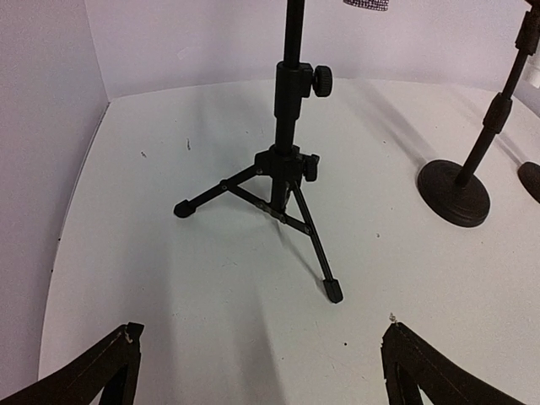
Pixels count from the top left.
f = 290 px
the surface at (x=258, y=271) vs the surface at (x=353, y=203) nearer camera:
the surface at (x=258, y=271)
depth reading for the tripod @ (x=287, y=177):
24 centimetres
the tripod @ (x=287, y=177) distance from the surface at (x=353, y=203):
11 centimetres
